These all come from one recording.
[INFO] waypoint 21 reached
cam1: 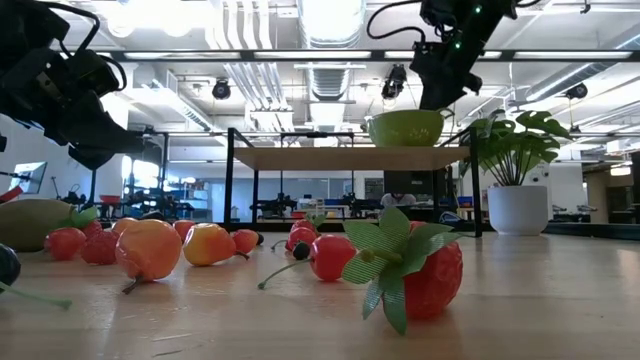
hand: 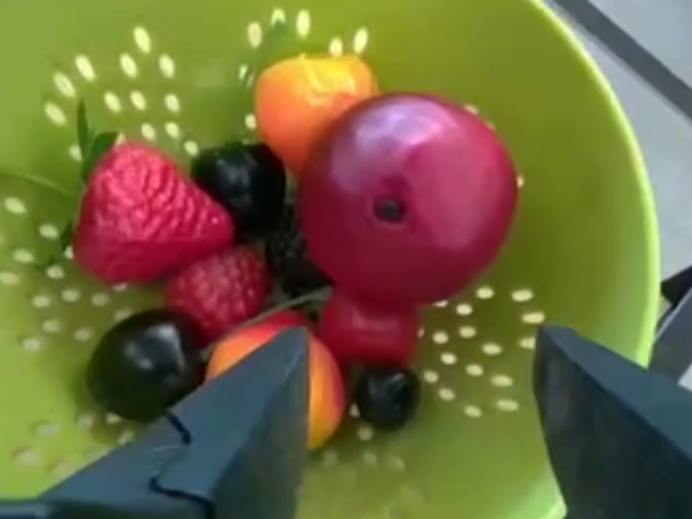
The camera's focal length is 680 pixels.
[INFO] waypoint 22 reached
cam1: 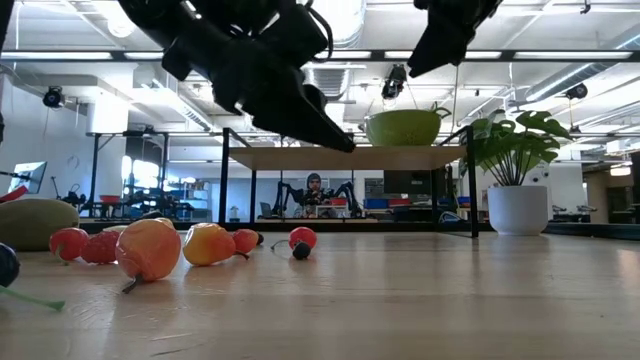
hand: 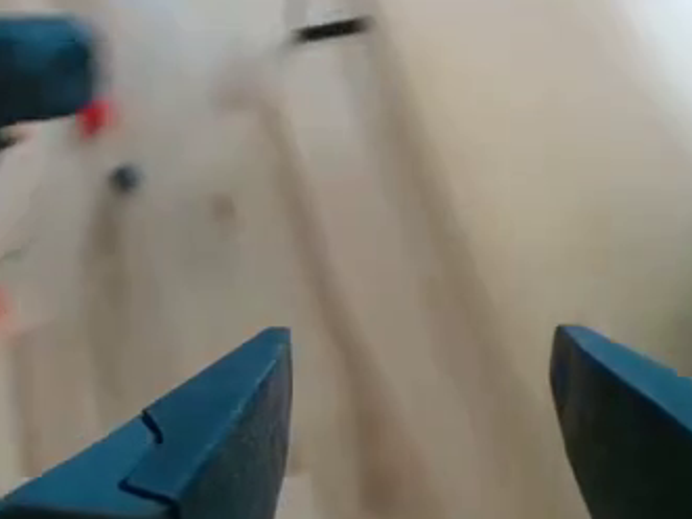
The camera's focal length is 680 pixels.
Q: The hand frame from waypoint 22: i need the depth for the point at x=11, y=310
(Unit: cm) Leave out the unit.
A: 37.1
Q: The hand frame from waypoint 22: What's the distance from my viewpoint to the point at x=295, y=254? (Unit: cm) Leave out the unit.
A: 39.1
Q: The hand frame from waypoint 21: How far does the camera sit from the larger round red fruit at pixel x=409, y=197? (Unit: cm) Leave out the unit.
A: 13.3
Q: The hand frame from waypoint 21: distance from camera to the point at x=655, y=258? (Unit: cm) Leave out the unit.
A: 13.6
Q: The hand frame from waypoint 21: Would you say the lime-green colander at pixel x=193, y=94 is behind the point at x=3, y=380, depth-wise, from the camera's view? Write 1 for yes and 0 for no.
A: 1
